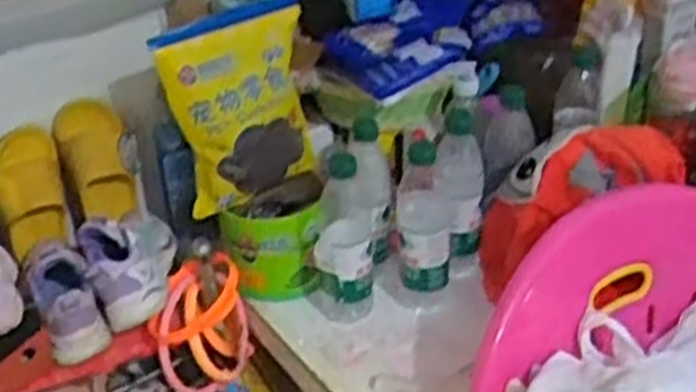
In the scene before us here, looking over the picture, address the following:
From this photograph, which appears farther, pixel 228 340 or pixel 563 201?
pixel 228 340

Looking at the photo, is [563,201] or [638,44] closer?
[563,201]

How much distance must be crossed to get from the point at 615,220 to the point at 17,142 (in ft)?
2.334

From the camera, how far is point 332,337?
117.7cm

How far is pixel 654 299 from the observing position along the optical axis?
1.116m

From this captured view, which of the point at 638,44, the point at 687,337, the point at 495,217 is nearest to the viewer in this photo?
the point at 687,337

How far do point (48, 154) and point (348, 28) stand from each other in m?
0.411

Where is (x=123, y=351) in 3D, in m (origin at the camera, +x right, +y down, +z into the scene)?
(-0.259, 0.179, 1.133)

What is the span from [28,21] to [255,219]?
0.381 m

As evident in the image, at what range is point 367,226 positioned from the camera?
1.194 metres

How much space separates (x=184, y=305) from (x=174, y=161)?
18.9 centimetres

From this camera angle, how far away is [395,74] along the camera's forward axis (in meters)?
1.266

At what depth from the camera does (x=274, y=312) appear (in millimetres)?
1212

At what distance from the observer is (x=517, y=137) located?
4.128ft

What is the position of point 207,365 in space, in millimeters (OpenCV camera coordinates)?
(-169, 202, 1182)

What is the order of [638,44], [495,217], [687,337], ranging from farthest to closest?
[638,44] > [495,217] > [687,337]

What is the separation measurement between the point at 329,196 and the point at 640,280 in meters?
0.366

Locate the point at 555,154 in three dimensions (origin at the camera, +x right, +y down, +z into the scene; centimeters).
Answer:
(24.0, -4.8, 114.4)

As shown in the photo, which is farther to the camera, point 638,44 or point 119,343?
point 638,44

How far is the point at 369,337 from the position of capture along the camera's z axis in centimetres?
117.3

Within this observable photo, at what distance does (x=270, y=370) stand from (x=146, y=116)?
361 millimetres

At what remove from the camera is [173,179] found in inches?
49.37

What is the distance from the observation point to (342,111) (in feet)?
4.203
